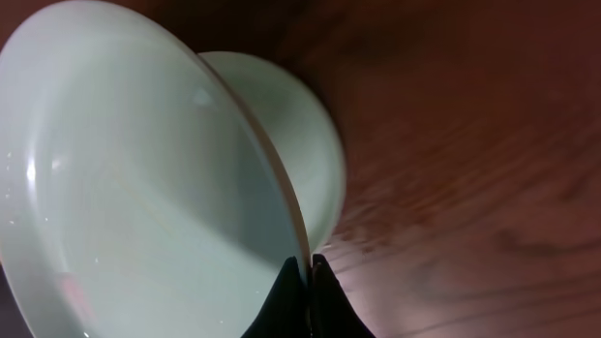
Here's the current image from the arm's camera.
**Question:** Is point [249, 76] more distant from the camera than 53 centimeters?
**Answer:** no

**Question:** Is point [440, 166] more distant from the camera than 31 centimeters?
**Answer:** no

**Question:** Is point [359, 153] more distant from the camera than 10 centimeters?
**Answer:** yes

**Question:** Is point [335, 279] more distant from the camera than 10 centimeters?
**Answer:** no

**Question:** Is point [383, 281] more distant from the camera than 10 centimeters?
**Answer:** yes

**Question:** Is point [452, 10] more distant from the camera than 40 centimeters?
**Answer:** no

